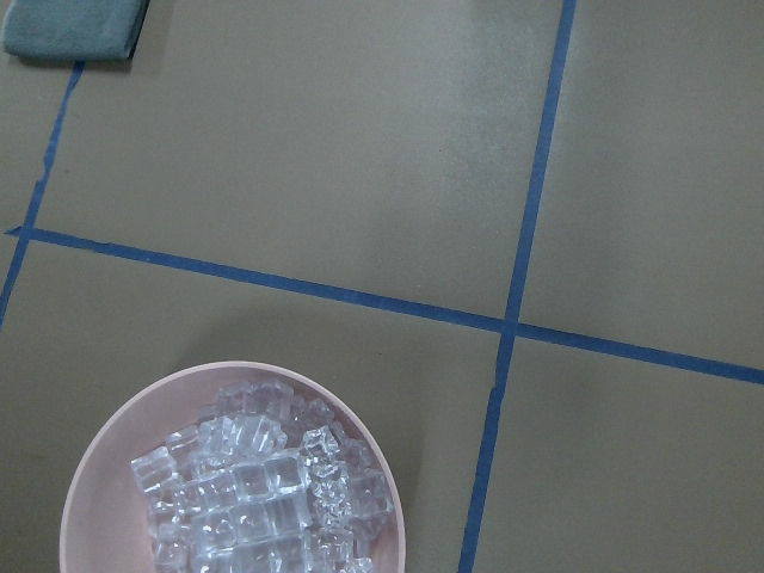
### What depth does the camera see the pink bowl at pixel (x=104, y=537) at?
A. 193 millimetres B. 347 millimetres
B

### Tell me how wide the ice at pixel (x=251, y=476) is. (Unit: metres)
0.020 metres

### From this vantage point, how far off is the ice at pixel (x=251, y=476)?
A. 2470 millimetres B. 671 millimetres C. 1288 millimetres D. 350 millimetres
D

